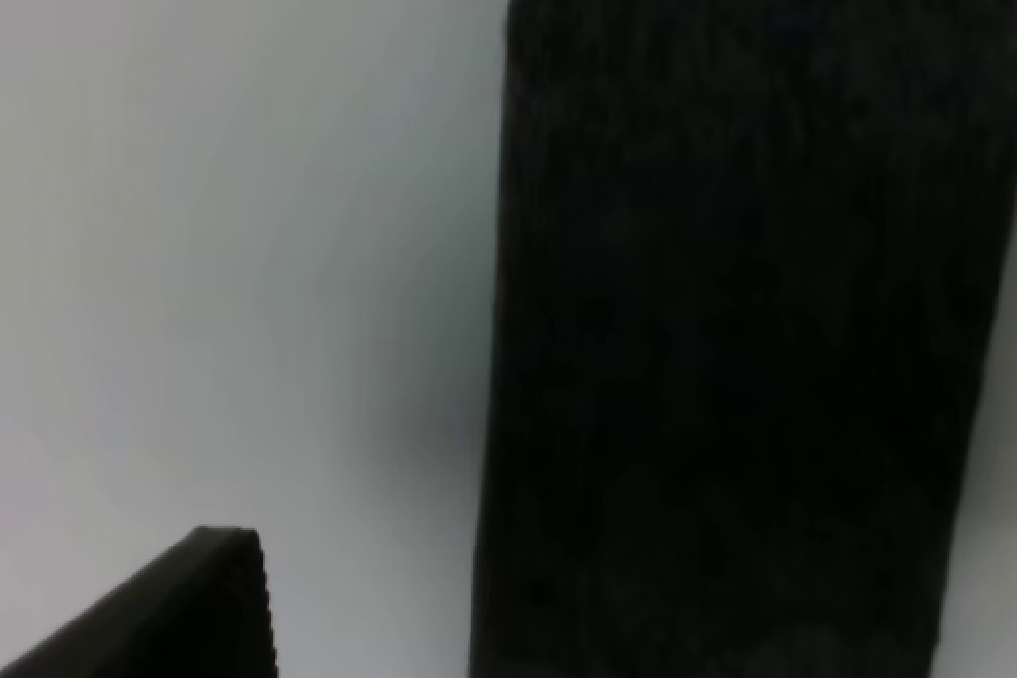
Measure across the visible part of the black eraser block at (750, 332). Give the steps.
Real size ~ 5.0 cm
Opposite edges: (496, 318), (986, 346)
Size in the image = sqrt((986 - 496)**2 + (346 - 318)**2) = 491 px
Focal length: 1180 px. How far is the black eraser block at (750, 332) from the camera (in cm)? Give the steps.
Depth = focal length * real size / size in the image = 1180 * 5.0 / 491 = 12.0 cm
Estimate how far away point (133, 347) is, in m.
0.14
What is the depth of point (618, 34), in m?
0.11
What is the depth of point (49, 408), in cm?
14.3
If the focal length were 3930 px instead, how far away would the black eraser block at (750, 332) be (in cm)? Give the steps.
Depth = focal length * real size / size in the image = 3930 * 5.0 / 491 = 40.0 cm
